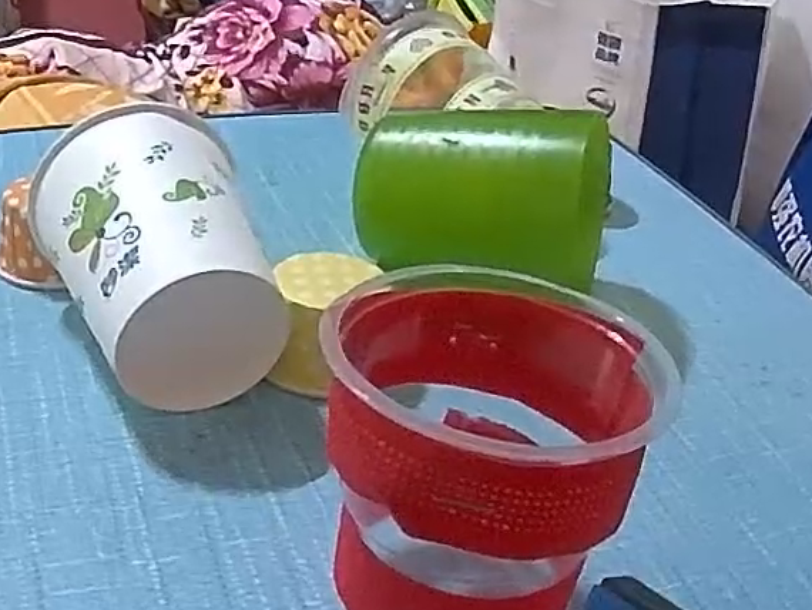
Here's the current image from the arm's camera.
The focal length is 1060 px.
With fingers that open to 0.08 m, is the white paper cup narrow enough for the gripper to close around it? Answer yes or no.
Yes.
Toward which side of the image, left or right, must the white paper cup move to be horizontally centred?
right
